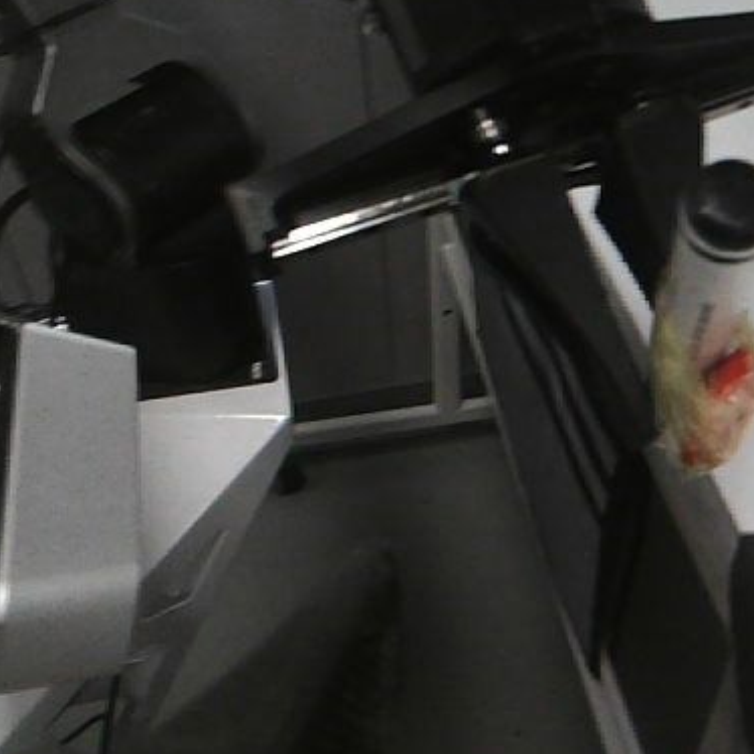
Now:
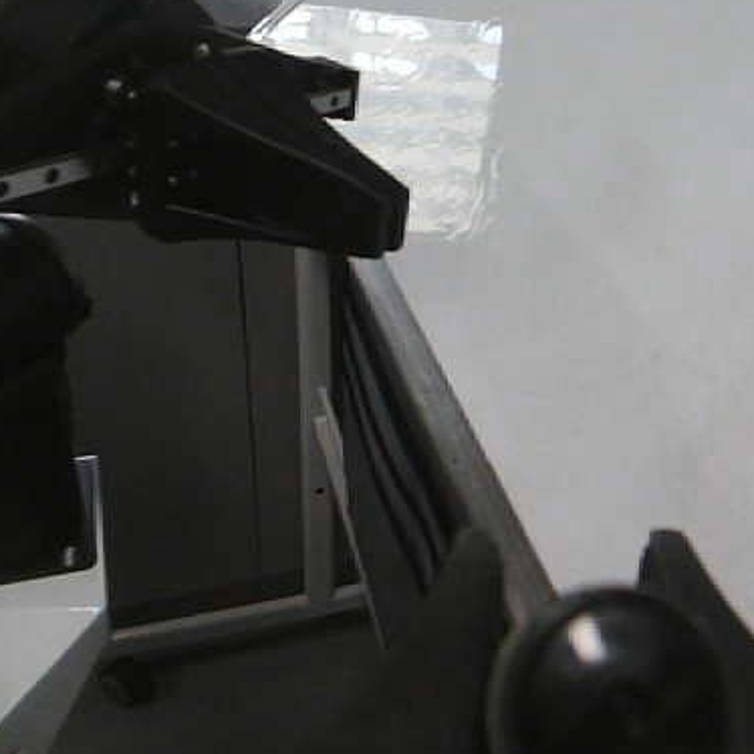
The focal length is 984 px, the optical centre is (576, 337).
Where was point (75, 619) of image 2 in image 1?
[266, 425]
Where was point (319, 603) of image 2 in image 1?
[448, 413]
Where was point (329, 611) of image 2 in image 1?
[457, 420]
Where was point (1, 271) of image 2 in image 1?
[192, 118]
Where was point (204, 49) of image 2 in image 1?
moved
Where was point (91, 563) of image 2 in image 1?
[274, 377]
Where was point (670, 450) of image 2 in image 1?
out of view
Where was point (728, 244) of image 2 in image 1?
out of view
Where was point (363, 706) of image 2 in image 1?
on the gripper
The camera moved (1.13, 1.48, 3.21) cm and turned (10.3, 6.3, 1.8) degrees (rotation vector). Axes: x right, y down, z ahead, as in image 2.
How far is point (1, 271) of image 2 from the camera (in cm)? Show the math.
Match in image 1: (192, 118)
Lens distortion: small
With the camera's turn undone = (192, 118) rotated by (-10.3, -6.3, -1.8) degrees = (67, 306)
Shift in x = 67 − 1 = 66 px
Pixels from centre = 67 − 576 = -509 px
Depth = (focal length × move right − pixels from centre × move ahead) / shift = (984 × 1.13 − (-509) × 3.21) / 66 = (1111.92 − (-1633.89)) / 66 = 2745.81 / 66 = 41.6 cm
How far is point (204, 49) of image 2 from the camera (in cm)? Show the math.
Match in image 1: it moved, so can't triangulate
Depth ≈ 29.1 cm
